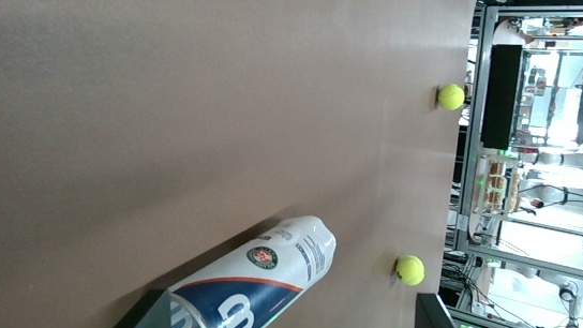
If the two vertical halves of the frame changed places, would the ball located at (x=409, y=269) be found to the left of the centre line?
Yes.
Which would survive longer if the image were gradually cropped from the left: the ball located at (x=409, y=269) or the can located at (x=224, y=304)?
The ball.
